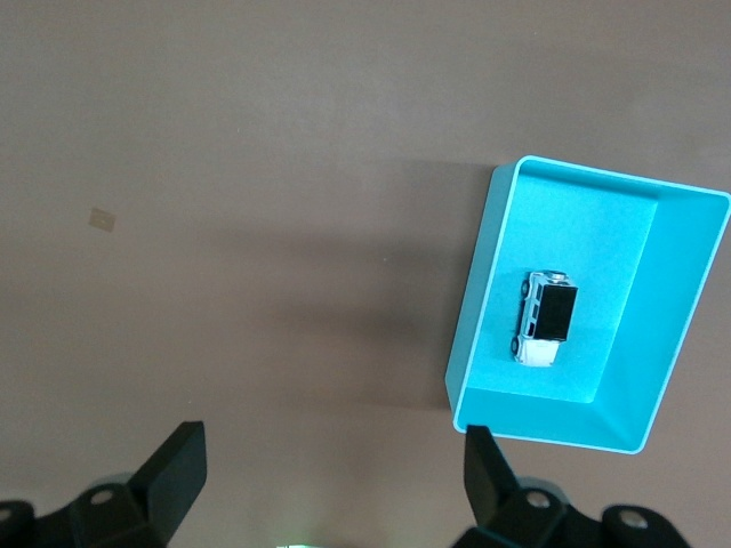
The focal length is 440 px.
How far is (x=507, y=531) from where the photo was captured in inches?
3.68

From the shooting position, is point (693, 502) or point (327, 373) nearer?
point (327, 373)

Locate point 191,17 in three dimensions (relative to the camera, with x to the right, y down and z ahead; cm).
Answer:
(-20.0, -29.3, 49.6)

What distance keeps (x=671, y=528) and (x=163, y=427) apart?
2.145ft

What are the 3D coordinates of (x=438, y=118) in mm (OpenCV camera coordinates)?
(84, -190, 530)

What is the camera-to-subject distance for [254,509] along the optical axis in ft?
2.160

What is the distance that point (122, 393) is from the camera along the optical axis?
1.986 feet

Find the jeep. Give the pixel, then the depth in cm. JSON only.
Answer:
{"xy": [545, 317], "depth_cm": 54.0}

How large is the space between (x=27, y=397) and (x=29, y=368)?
4.5cm

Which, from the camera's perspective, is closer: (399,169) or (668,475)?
(399,169)

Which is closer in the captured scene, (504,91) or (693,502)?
(504,91)

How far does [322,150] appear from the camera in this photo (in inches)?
21.06

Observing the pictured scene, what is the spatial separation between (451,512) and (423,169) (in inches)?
20.15

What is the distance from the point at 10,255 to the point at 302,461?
472 millimetres

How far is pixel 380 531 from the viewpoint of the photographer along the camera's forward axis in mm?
676

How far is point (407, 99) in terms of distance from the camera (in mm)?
524

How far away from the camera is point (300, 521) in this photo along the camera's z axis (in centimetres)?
66.6

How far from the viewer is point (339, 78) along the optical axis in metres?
0.516
